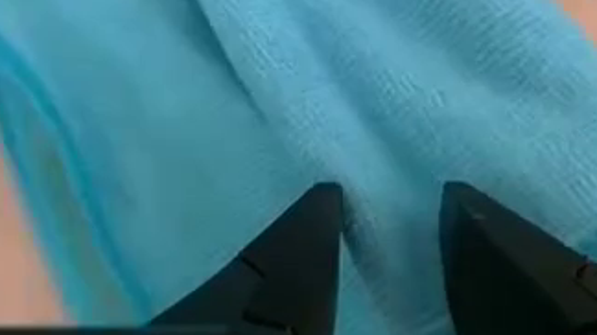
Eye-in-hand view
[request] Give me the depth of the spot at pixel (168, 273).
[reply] 14.5 cm.
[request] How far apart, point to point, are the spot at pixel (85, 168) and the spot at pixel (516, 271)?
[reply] 11.4 cm.
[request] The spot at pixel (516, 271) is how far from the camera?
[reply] 7.1 cm.
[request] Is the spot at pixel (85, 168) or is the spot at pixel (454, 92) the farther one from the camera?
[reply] The spot at pixel (85, 168).
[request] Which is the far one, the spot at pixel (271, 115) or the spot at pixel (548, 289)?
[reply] The spot at pixel (271, 115).
